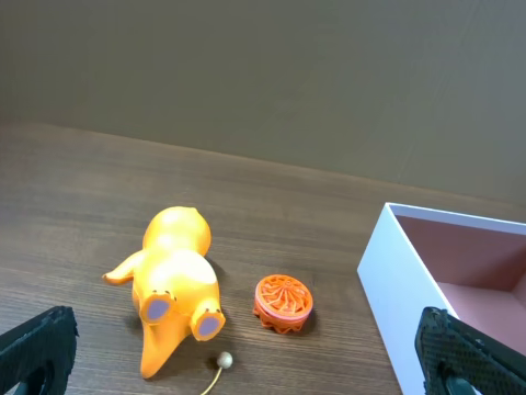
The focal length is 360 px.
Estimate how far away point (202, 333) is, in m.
0.248
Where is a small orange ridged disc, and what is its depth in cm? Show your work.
Position in the image: (283, 302)
Opposite edges: (283, 274), (283, 333)
Apparent span = 333 - 274 = 59 px
Real span ≈ 5.2 cm
Depth = focal length × real span / apparent span = 360 × 5.2 / 59 = 31.7 cm
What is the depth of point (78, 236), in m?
0.372
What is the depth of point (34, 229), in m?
0.370
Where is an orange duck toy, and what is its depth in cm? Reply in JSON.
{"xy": [175, 286], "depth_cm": 24.3}
